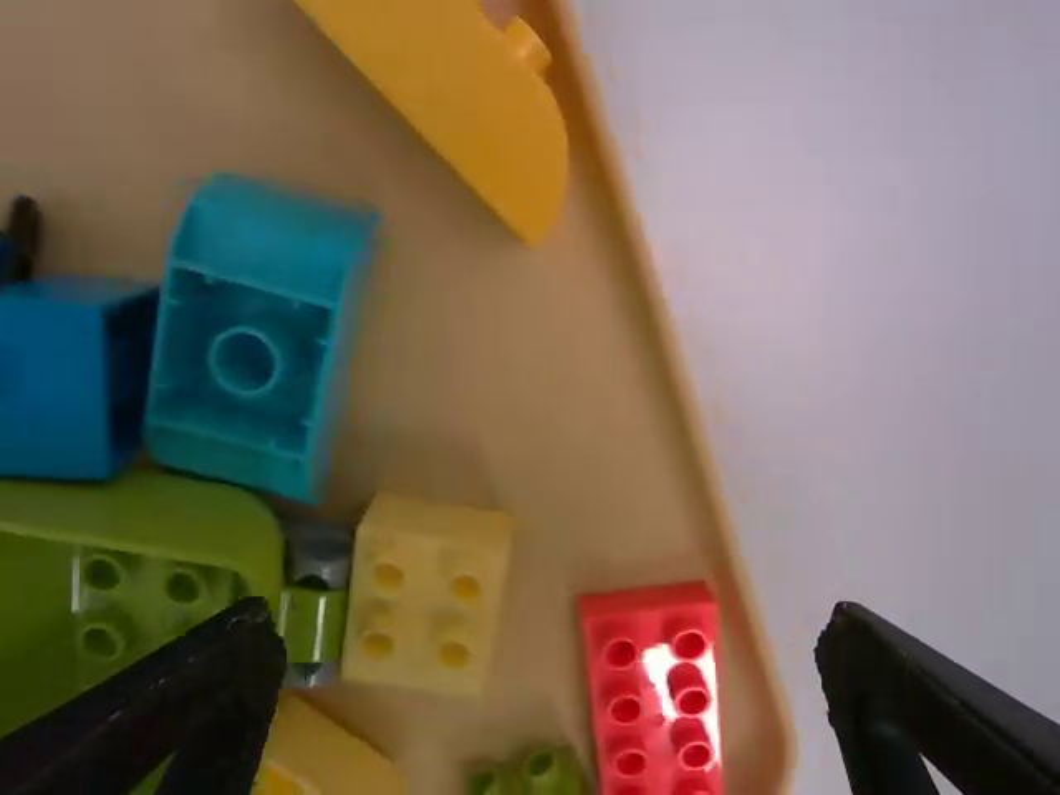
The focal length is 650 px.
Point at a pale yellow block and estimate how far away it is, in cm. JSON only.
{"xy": [428, 593], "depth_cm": 13.8}
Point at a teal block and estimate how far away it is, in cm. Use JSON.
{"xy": [257, 332], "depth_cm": 11.9}
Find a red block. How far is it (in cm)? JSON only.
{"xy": [658, 683], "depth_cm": 15.8}
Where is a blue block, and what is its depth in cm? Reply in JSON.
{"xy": [58, 378], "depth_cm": 11.0}
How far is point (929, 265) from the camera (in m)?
0.143
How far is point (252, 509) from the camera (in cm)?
13.2
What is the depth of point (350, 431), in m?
0.148
